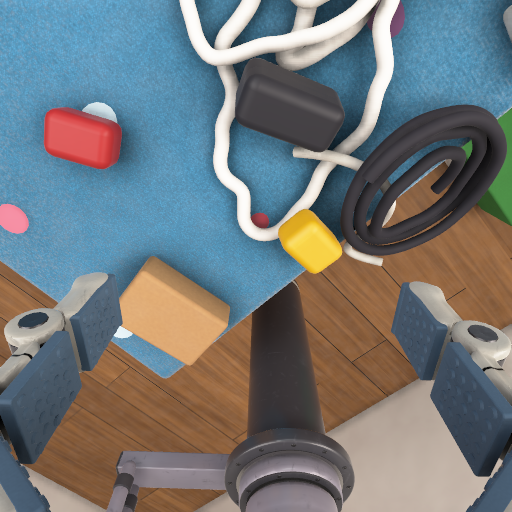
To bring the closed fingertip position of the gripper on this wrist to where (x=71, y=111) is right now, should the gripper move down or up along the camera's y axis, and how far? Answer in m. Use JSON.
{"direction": "up", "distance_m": 0.166}

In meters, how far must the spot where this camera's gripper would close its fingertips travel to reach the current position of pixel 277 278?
0.346

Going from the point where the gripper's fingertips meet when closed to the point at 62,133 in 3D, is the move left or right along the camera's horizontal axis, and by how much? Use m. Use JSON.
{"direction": "left", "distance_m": 0.197}

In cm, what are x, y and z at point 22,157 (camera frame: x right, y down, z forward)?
(-27.2, -11.5, 41.9)

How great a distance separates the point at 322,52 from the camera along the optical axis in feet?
1.159

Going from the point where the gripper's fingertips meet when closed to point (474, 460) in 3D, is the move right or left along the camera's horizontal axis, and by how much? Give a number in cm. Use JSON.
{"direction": "right", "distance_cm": 5.4}

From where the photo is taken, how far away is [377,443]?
149.6cm

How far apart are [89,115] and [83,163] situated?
5.0 cm

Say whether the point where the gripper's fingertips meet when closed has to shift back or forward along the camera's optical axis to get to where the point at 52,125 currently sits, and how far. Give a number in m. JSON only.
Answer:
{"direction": "forward", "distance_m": 0.221}

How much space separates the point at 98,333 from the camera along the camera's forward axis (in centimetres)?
12.1

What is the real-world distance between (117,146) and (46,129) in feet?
0.222

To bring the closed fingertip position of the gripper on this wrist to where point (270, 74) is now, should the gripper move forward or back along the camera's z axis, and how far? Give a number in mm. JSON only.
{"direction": "forward", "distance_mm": 178}

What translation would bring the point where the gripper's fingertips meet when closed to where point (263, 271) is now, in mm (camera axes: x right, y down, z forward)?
(9, 3, 340)

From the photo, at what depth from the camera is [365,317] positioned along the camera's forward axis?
1434 millimetres

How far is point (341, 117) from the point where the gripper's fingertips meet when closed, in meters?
0.253

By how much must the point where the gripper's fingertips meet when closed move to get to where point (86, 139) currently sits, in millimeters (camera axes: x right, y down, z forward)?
(-173, -136, 227)

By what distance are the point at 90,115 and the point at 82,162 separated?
0.050 metres

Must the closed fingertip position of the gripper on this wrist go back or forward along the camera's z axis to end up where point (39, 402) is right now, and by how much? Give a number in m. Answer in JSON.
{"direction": "back", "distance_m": 0.050}

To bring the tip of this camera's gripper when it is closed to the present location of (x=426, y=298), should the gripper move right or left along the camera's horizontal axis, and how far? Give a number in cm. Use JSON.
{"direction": "right", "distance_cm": 5.7}

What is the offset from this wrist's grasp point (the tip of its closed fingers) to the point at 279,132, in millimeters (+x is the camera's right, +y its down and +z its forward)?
(21, -134, 199)
